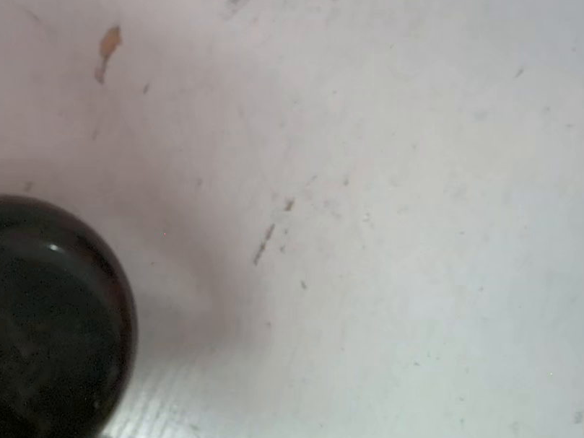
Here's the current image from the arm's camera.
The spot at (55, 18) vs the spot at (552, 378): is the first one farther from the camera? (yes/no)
No.
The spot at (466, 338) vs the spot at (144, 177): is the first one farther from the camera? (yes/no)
Yes.
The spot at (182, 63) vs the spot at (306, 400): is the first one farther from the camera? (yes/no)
No.
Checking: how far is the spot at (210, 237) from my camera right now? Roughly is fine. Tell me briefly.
In camera coordinates, the spot at (210, 237) has a depth of 4 inches.
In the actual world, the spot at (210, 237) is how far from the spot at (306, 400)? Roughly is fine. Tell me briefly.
The straight-line distance between the spot at (210, 237) and the spot at (306, 400) is 2 inches.
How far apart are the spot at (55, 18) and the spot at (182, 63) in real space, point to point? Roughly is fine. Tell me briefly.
Measured in 3D, the distance from the spot at (55, 18) to the spot at (182, 63) is 1 inch.
